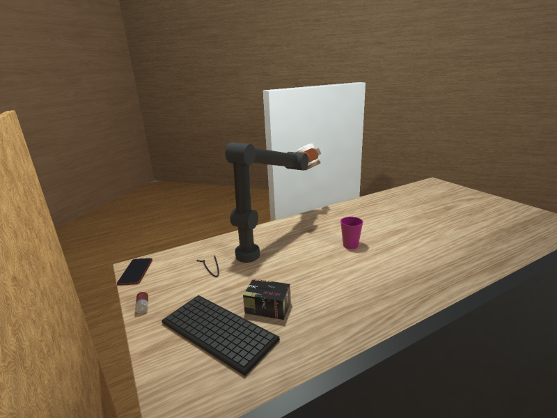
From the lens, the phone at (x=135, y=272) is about 115 centimetres away.
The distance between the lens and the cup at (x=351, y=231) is 120 centimetres.
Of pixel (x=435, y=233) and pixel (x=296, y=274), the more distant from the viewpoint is pixel (x=435, y=233).
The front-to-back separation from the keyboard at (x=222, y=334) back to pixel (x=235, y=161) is 22 centimetres.
